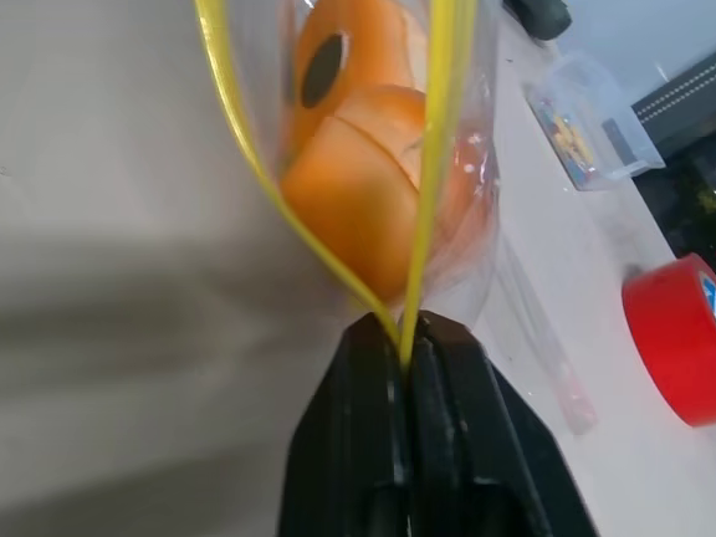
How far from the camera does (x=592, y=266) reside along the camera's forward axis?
0.32 meters

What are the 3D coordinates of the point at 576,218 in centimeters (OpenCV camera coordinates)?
(14.9, -3.4, 33.7)

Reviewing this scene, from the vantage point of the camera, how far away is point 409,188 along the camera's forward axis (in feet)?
0.30

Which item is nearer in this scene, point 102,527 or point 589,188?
point 102,527

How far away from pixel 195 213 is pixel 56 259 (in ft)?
0.11

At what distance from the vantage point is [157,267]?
0.11 meters

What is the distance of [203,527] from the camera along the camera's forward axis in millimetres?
87

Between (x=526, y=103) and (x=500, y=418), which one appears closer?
(x=500, y=418)

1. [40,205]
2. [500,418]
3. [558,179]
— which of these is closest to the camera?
[500,418]

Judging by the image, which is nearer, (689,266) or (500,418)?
(500,418)

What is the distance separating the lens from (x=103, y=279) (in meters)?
0.10

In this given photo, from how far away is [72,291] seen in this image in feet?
0.30

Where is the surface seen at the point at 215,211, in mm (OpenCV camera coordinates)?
(-36, -14, 123)

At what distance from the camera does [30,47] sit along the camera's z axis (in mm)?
108

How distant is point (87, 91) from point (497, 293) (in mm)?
163

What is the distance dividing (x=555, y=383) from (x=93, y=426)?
0.593 feet

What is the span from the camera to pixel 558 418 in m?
0.20

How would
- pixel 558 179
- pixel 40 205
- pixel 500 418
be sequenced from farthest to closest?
1. pixel 558 179
2. pixel 40 205
3. pixel 500 418

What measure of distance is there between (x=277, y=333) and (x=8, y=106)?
0.245 feet

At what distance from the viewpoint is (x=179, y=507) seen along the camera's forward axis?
0.283 ft

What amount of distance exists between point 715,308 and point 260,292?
347 mm

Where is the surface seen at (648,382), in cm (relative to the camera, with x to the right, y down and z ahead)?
(17.5, 6.9, 29.6)

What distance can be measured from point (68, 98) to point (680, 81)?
2.542 feet
